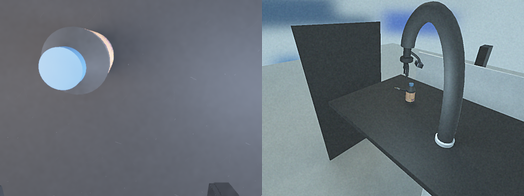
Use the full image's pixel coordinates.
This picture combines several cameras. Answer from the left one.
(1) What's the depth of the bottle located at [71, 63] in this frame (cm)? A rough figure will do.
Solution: about 13cm
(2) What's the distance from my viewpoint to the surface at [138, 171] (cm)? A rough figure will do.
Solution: about 32cm
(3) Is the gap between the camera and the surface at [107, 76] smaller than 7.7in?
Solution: nope
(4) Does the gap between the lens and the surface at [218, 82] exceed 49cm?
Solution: nope
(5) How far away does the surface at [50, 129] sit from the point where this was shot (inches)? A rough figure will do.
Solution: about 11in
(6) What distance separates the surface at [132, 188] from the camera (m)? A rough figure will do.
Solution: about 0.33m
